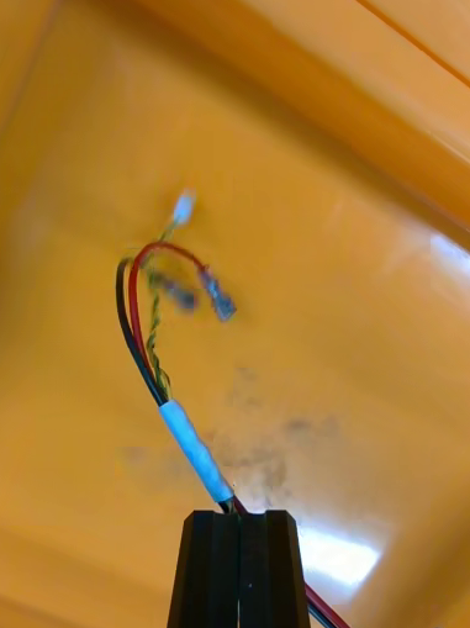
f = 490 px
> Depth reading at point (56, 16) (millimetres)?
159 mm
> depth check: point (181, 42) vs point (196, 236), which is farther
Point (196, 236)
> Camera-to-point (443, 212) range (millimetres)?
187 mm
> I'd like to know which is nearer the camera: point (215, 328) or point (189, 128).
Point (189, 128)
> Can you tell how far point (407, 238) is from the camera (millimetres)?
193 mm
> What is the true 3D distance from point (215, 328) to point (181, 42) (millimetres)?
108 mm
